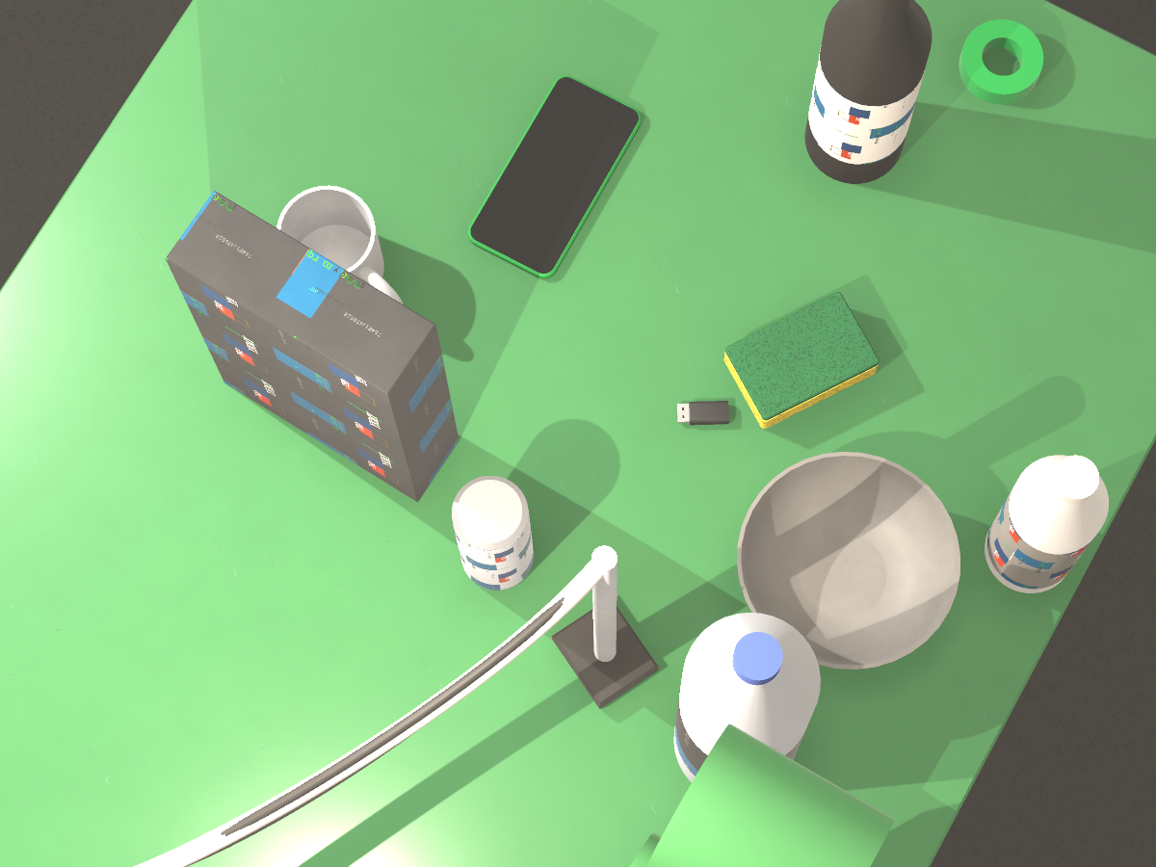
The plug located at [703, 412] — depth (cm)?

196 cm

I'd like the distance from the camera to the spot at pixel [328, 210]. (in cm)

198 cm

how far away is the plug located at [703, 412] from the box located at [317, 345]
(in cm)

37 cm

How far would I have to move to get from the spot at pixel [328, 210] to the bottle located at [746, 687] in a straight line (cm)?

56 cm

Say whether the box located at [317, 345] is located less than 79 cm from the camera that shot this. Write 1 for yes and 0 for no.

0

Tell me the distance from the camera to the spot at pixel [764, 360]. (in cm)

195 cm

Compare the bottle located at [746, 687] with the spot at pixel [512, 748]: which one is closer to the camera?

the bottle located at [746, 687]

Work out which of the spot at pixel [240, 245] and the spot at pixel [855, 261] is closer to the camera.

the spot at pixel [240, 245]

